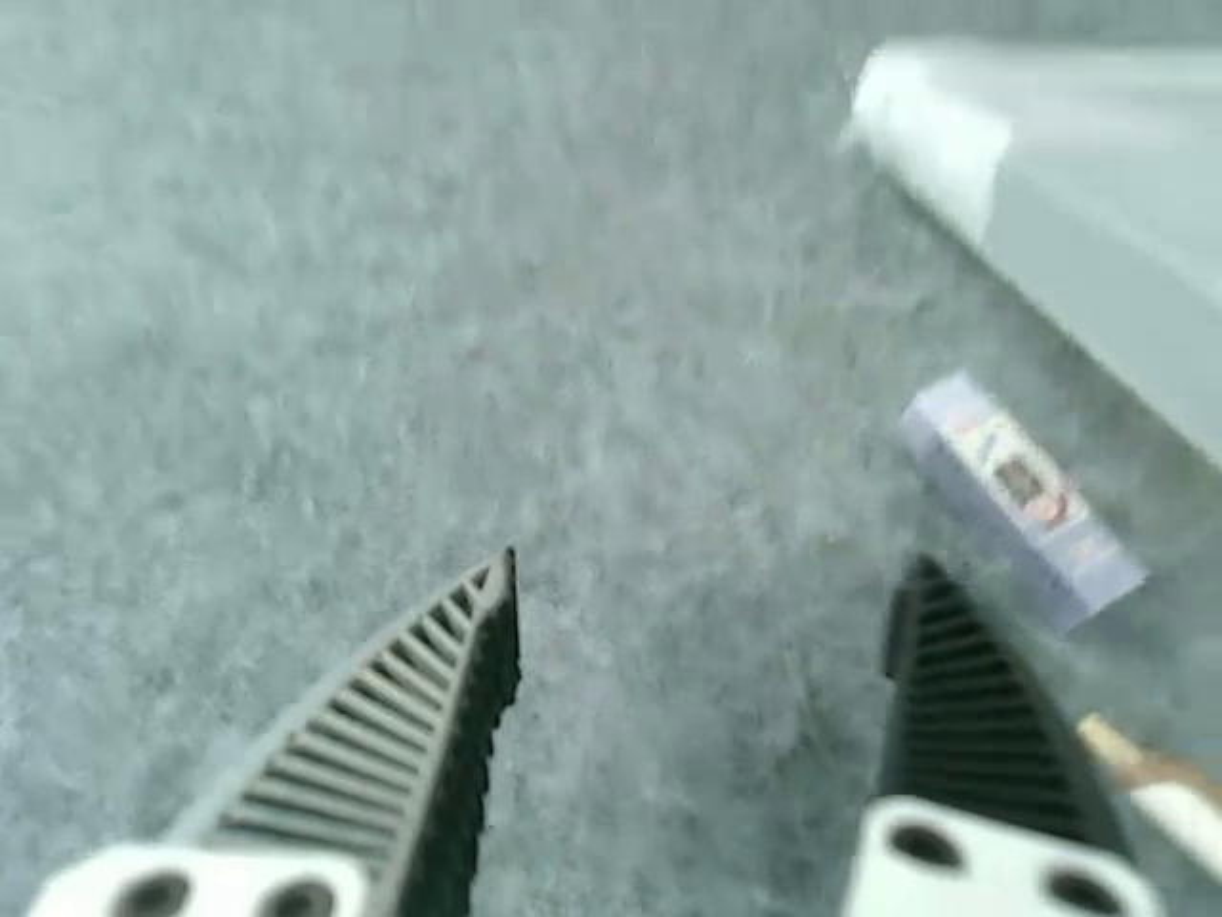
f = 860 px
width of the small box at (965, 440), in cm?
2.0cm
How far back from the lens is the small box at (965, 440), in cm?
18.2cm
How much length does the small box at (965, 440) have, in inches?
2.2in
